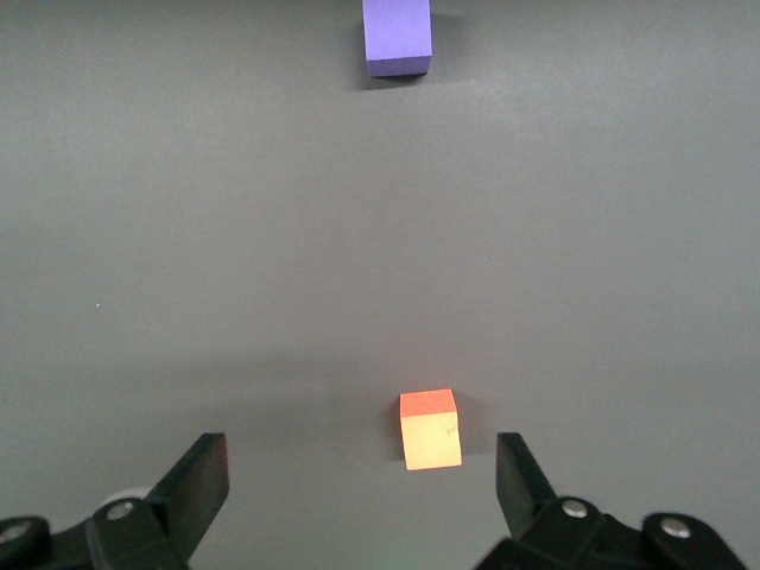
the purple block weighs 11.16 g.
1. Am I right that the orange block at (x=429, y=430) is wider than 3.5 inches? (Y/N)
N.
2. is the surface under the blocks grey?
yes, the surface is grey.
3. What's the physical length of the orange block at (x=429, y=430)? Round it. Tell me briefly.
End to end, the orange block at (x=429, y=430) spans about 3 inches.
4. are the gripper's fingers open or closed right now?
open
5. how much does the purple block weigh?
11.16 g
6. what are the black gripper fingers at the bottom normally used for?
gripping and picking things up
